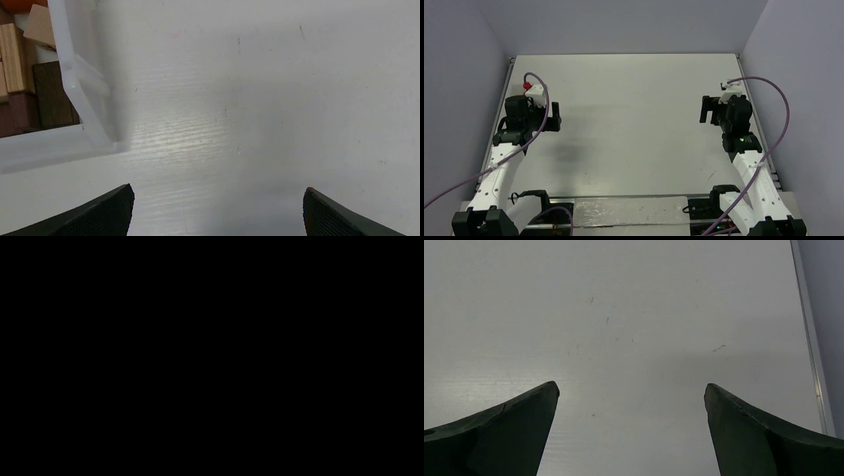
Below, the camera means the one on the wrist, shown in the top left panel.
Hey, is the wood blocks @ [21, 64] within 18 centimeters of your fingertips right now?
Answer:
No
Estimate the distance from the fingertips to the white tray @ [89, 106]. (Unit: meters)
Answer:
0.145 meters from the fingertips.
